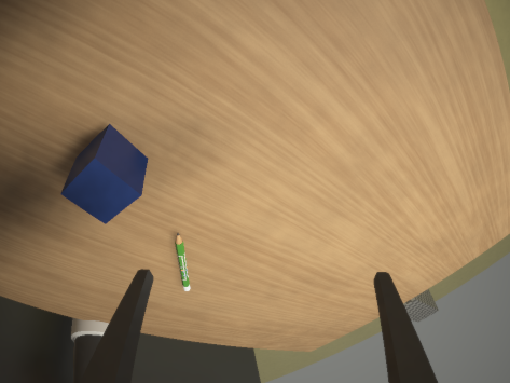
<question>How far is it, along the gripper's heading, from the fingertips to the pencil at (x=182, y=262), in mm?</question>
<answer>100 millimeters in the pointing direction.</answer>
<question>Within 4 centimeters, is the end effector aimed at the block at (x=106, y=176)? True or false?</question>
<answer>False</answer>
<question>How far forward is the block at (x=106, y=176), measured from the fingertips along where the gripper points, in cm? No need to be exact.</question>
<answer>Roughly 6 centimeters ahead of the tips.</answer>
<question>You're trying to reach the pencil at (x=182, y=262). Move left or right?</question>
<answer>The answer is left.</answer>
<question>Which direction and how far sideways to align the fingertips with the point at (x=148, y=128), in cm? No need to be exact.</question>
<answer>8 centimeters left.</answer>
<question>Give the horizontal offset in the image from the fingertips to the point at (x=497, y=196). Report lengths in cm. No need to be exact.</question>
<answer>About 32 centimeters right, I think.</answer>
